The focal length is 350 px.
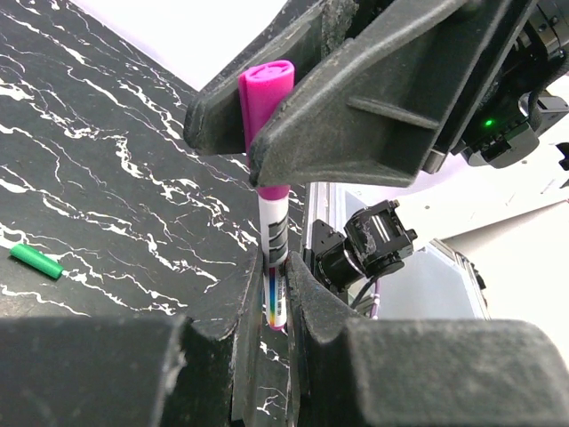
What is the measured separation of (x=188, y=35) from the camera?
1.935 ft

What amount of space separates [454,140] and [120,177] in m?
0.366

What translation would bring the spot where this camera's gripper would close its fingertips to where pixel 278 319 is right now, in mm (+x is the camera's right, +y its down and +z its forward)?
(2, 26, 2)

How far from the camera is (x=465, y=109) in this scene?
5.25 inches

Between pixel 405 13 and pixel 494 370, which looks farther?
pixel 405 13

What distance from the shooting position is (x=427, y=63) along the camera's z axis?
115mm

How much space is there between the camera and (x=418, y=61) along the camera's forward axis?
11.4cm

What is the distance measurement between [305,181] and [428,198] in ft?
1.249

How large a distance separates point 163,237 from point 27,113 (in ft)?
0.645

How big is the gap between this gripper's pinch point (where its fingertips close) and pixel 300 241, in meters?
0.400

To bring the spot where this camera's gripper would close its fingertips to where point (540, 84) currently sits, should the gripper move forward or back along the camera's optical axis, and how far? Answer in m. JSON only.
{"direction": "forward", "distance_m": 0.060}

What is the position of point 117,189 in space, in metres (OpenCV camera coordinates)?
(-0.180, -0.029, 0.390)

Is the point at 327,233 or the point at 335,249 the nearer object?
the point at 335,249

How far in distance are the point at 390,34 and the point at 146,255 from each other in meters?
0.337

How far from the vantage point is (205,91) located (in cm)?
8.8

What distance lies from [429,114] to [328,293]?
7.1 centimetres

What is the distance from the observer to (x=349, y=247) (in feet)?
1.617

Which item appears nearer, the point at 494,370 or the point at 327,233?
the point at 494,370

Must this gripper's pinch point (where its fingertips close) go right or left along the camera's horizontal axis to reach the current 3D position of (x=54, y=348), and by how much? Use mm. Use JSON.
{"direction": "left", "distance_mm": 19}

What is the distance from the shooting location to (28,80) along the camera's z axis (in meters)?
0.398

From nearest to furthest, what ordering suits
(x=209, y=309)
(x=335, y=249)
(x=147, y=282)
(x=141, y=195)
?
(x=209, y=309) → (x=147, y=282) → (x=141, y=195) → (x=335, y=249)

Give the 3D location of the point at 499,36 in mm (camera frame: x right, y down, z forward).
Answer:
(79, -64, 123)

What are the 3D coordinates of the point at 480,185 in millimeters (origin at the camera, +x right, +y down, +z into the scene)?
(240, -36, 411)

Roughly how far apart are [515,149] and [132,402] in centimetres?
27.5

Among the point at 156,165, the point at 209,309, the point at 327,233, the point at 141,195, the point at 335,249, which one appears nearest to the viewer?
the point at 209,309

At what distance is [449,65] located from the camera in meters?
0.113

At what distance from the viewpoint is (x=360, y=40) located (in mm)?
90
